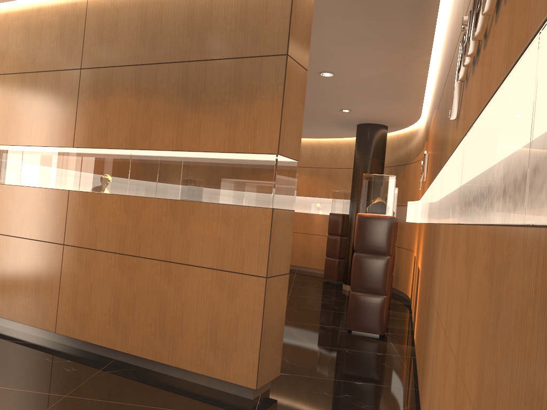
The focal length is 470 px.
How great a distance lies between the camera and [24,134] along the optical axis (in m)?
4.77

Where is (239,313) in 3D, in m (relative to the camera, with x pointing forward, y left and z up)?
(3.59, 0.26, -0.82)

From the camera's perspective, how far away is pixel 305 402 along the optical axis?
3599 mm

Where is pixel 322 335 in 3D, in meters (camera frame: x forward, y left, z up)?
(5.66, -0.59, -1.56)

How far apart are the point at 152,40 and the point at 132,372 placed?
9.23ft

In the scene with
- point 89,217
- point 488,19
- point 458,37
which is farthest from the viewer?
point 89,217

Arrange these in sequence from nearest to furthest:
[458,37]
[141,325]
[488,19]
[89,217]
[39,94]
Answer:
[488,19] → [458,37] → [141,325] → [89,217] → [39,94]

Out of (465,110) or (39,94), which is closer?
(465,110)

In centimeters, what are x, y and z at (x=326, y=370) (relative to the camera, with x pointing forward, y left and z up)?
(440, -49, -154)

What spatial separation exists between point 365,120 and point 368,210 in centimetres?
363

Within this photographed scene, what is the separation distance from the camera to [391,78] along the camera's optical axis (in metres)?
6.25

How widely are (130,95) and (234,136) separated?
1163 mm

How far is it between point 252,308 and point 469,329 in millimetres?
2200

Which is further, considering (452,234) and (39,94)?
(39,94)

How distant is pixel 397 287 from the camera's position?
9377 mm

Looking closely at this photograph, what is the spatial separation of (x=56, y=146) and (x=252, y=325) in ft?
8.63

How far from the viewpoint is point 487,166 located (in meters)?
1.47

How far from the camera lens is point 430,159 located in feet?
18.0

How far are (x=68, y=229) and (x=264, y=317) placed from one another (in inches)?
85.0

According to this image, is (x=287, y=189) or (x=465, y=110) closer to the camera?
(x=465, y=110)

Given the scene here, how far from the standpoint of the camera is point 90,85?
440 centimetres

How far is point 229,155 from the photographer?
12.2 feet

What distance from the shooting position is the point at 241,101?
3676 mm
